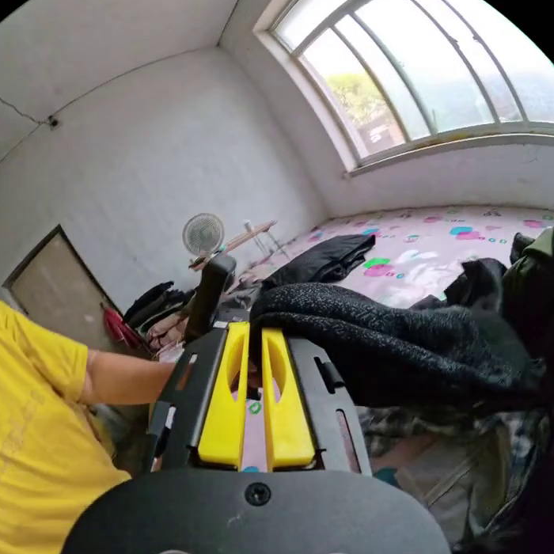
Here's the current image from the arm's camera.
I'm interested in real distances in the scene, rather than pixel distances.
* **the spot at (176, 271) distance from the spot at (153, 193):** 0.81 m
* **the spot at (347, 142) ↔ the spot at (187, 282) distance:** 2.20 m
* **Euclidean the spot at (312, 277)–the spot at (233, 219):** 1.39 m
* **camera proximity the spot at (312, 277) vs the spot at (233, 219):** the spot at (312, 277)
